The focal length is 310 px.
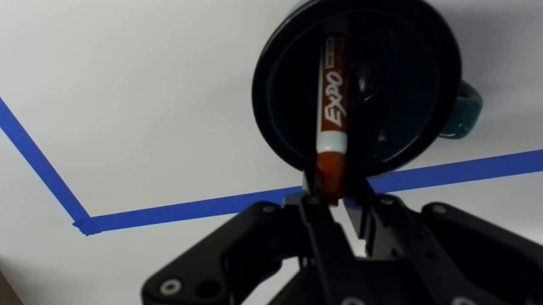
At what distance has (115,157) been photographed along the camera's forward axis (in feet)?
1.015

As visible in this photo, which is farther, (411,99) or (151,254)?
(151,254)

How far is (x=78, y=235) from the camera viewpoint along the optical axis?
1.243ft

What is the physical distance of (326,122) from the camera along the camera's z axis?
0.165 m

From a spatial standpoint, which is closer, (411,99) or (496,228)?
(496,228)

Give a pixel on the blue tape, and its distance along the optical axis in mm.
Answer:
[466, 171], 284 mm

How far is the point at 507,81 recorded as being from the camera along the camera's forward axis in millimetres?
238

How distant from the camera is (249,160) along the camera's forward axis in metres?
0.298

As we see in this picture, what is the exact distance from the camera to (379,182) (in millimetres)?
299

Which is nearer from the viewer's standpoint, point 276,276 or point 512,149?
point 512,149

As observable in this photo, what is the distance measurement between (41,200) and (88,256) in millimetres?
95

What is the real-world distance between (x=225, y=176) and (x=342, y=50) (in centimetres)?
18.2

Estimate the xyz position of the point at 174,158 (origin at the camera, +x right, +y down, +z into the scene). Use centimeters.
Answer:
(-9.7, 0.5, 30.5)

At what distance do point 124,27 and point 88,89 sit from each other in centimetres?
6.9

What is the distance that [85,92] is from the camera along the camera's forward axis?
0.274 meters

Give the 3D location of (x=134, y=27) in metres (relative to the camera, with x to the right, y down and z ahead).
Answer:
(-0.107, -0.097, 0.239)

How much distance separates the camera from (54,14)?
239 mm

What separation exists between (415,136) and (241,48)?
0.478 ft
